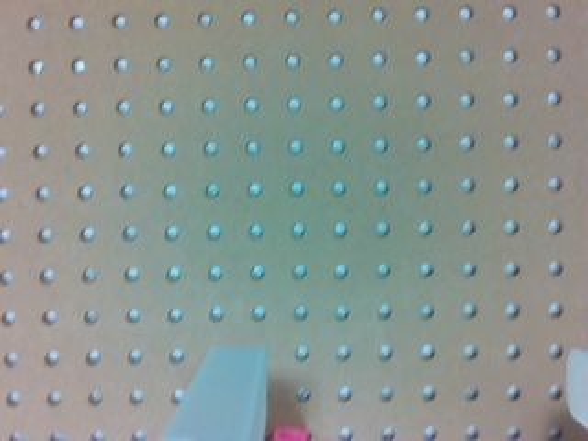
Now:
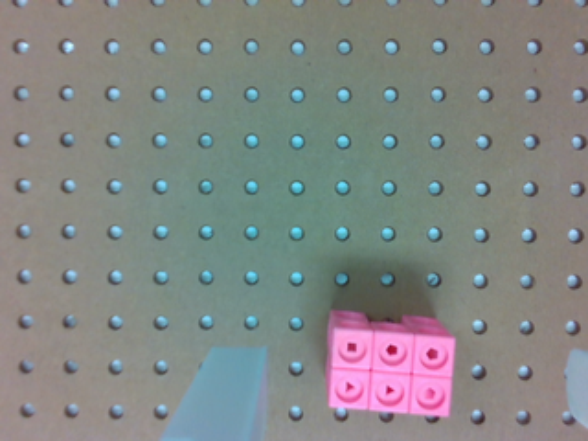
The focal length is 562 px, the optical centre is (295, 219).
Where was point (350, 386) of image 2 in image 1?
out of view
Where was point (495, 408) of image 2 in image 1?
out of view
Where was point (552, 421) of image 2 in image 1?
out of view
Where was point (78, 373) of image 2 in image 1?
out of view
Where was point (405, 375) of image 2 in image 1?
out of view
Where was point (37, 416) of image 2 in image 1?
out of view
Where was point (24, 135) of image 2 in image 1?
out of view
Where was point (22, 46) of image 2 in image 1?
out of view
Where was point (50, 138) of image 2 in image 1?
out of view
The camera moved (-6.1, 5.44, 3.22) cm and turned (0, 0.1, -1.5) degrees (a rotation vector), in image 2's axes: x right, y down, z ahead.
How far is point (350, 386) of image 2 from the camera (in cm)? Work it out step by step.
Match in image 1: out of view, so can't triangulate
Depth ≈ 26.9 cm
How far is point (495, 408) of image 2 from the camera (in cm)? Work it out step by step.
Match in image 1: out of view, so can't triangulate
Depth ≈ 30.7 cm
